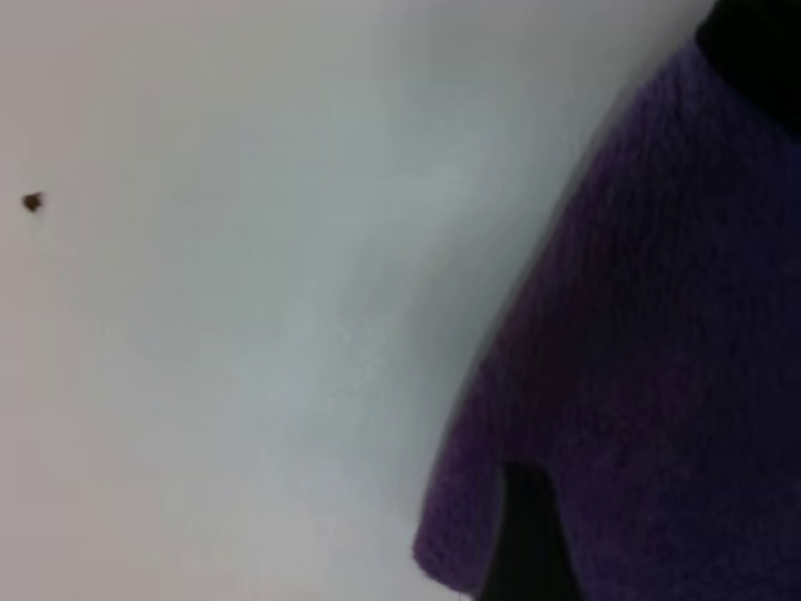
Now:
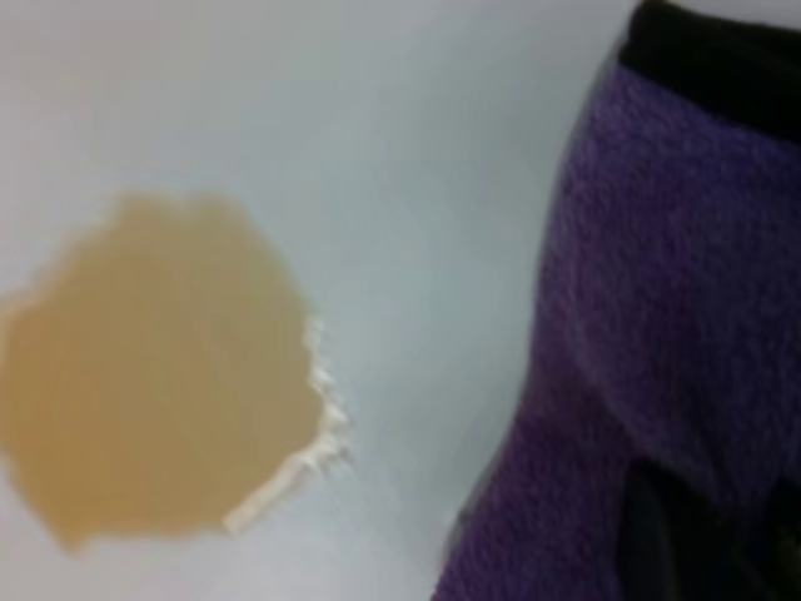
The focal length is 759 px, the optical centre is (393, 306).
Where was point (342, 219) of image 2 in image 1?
out of view
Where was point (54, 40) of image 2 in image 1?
out of view
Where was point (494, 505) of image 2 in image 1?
on the gripper
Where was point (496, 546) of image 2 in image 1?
on the gripper
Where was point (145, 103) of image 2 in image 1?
out of view
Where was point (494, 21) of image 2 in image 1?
out of view
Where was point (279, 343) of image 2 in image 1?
out of view
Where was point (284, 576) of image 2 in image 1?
out of view
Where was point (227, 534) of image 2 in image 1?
out of view
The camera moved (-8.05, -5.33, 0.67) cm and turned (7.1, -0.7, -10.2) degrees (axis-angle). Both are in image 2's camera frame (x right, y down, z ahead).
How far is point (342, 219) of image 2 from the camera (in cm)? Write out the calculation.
Same point in image 1: out of view, so can't triangulate
Depth ≈ 14.8 cm
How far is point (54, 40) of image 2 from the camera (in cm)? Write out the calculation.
Same point in image 1: out of view, so can't triangulate
Depth ≈ 14.8 cm
